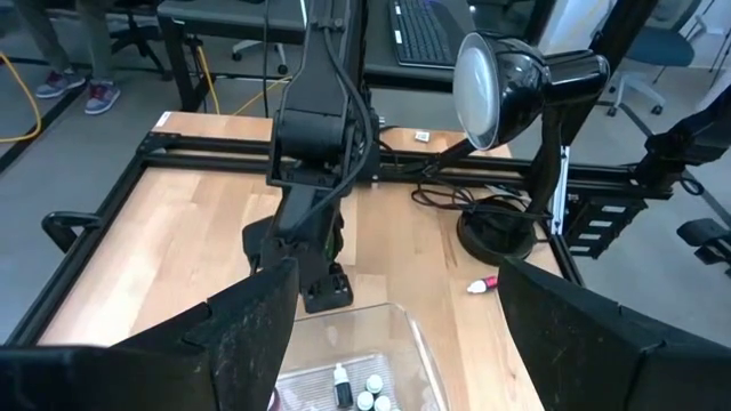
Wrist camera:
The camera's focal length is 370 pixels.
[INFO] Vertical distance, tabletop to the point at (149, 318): 0.000 meters
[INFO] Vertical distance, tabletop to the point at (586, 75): 0.299 meters
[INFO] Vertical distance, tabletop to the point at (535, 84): 0.297 meters
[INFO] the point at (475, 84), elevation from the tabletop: 0.288 meters
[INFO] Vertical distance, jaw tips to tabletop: 0.387 meters
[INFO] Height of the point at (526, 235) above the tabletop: 0.030 meters
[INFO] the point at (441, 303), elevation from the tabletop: 0.000 meters
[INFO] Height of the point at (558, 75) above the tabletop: 0.300 meters
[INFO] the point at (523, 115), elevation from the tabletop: 0.268 meters
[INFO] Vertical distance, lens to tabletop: 0.479 meters
